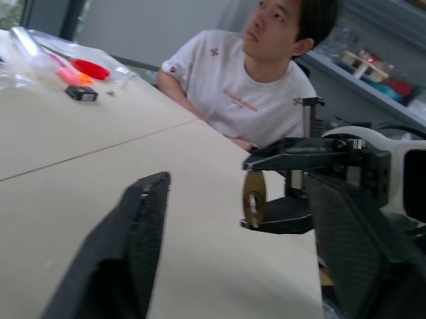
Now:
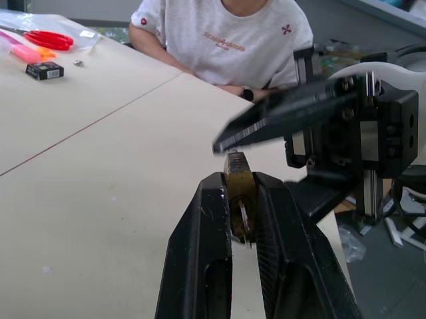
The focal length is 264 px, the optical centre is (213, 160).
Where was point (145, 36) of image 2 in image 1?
[171, 81]
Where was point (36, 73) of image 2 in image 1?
[74, 93]
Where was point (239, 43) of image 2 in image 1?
[253, 104]
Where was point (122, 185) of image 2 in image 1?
hidden
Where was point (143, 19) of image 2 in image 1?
[172, 68]
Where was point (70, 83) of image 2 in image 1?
[101, 108]
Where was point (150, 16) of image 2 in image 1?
[180, 66]
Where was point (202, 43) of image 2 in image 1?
[220, 98]
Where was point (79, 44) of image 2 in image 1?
[114, 77]
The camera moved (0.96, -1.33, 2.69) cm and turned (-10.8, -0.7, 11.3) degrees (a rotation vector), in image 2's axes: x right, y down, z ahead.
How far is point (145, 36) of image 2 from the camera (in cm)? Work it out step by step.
Same point in image 1: (171, 81)
Lens distortion: small
With the camera's turn undone = (171, 81) rotated by (10.8, 0.7, -11.3) degrees = (150, 34)
Disparity in x = 150 - 145 = 5 px, too small to triangulate
Depth ~ 75.7 cm
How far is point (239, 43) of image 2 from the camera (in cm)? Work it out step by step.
Same point in image 1: (253, 104)
Lens distortion: small
With the camera's turn undone = (253, 104) rotated by (10.8, 0.7, -11.3) degrees = (241, 42)
Disparity in x = 241 - 239 = 2 px, too small to triangulate
Depth ~ 72.9 cm
